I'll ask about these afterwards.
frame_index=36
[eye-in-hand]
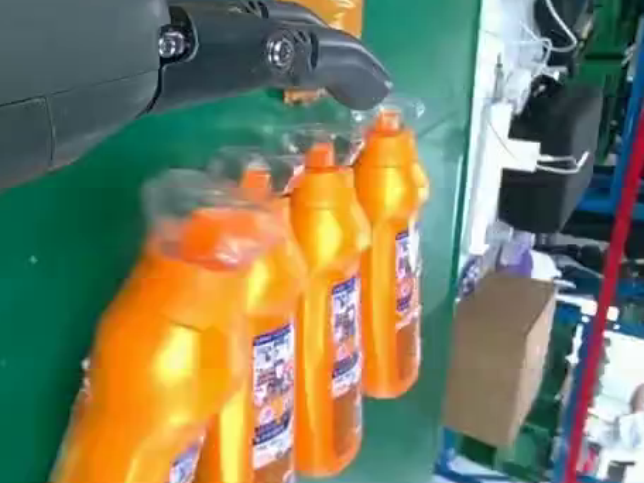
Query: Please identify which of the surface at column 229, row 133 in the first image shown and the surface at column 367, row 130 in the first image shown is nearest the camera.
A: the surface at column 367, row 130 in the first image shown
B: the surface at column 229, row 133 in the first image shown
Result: B
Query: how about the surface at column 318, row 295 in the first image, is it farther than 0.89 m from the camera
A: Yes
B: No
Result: B
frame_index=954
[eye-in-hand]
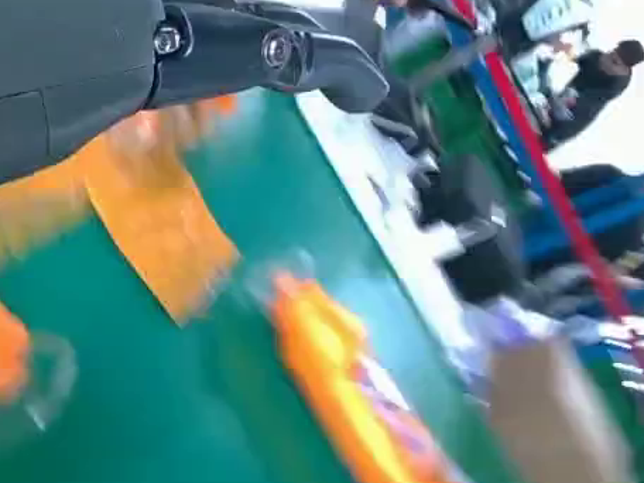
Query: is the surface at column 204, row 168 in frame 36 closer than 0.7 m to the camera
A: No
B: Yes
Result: B
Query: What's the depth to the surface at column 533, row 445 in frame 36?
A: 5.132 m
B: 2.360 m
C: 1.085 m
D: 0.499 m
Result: B
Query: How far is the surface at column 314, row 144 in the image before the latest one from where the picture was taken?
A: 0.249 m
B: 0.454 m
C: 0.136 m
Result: B
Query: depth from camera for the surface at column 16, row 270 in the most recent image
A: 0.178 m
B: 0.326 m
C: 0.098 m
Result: B
